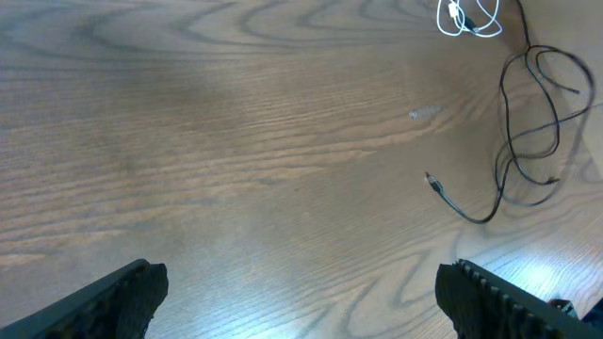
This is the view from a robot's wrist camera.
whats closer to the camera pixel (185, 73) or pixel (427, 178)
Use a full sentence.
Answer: For pixel (185, 73) versus pixel (427, 178), closer to the camera is pixel (185, 73).
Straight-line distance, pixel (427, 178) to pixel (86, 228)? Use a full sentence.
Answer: Between pixel (427, 178) and pixel (86, 228), the distance is 50.1 centimeters.
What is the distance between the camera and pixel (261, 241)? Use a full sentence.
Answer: The depth at pixel (261, 241) is 39.9 centimeters.
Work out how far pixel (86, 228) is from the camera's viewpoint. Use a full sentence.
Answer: The distance between the lens and pixel (86, 228) is 32.8 centimeters.
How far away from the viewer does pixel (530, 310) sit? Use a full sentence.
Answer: From the look of it, pixel (530, 310) is 6.4 centimeters from the camera.
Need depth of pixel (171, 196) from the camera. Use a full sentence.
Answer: The distance between the lens and pixel (171, 196) is 36.9 centimeters.
